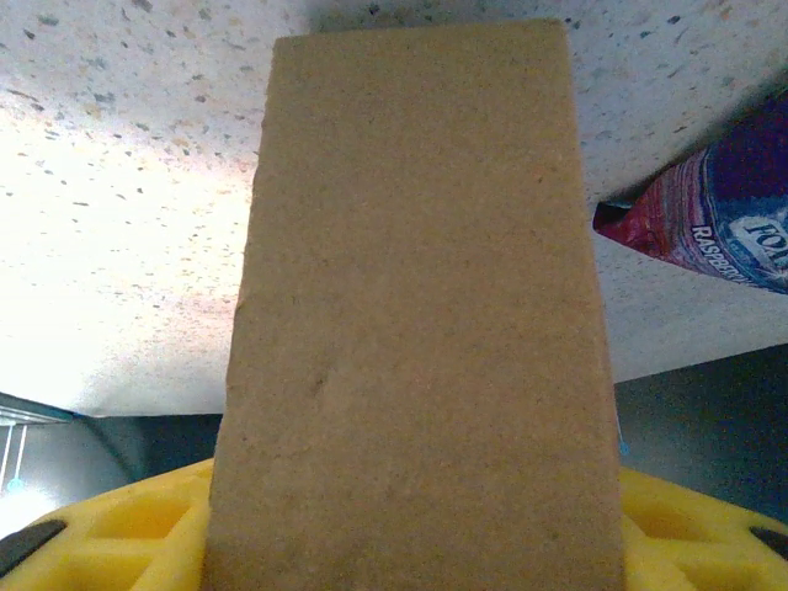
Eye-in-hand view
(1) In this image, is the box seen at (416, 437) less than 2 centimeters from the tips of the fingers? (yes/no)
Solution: no
